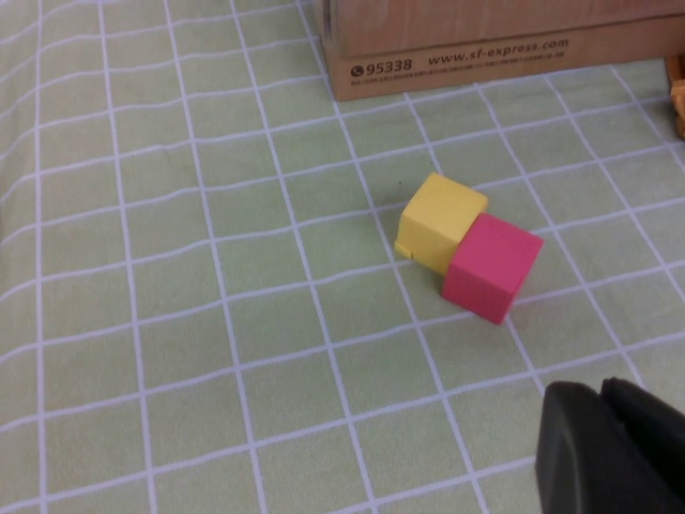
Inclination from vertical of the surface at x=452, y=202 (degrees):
88 deg
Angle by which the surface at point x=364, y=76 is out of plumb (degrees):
4 deg
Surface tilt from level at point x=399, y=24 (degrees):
86 deg
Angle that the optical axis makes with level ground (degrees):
57 deg
